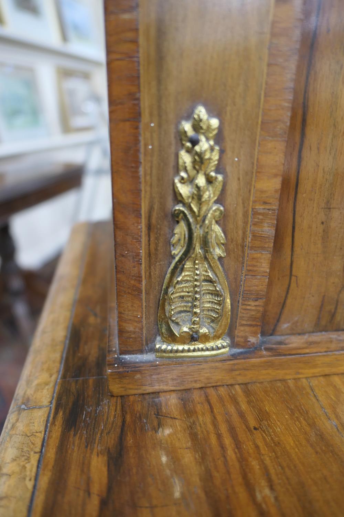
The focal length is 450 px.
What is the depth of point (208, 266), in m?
0.19
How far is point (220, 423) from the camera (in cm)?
19.3
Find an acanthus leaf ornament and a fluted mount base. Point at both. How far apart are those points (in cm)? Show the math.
Acanthus leaf ornament: at (196, 252), depth ≈ 18.9 cm
Fluted mount base: at (192, 349), depth ≈ 20.5 cm
Gap across the image ≈ 4.4 cm
Depth gap = 20.5 - 18.9 = 1.6 cm
Straight-line distance = √(gap across the image² + depth gap²) = √(4.4² + 1.6²) = 4.7 cm
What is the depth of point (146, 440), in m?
0.19
